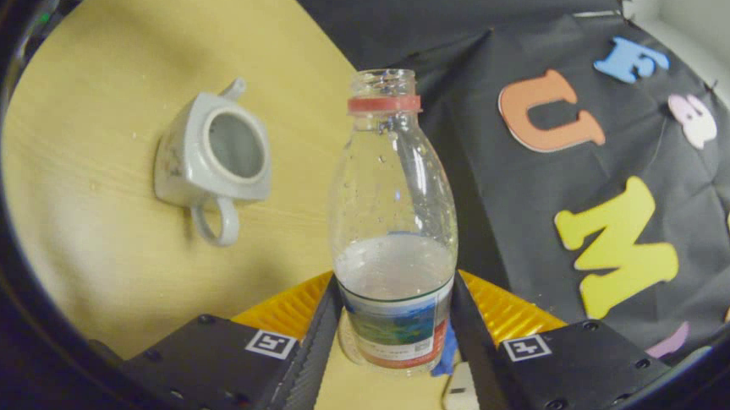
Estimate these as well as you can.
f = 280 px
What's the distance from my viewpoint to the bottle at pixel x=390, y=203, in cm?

Around 10 cm

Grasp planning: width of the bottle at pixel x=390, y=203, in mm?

Around 51 mm

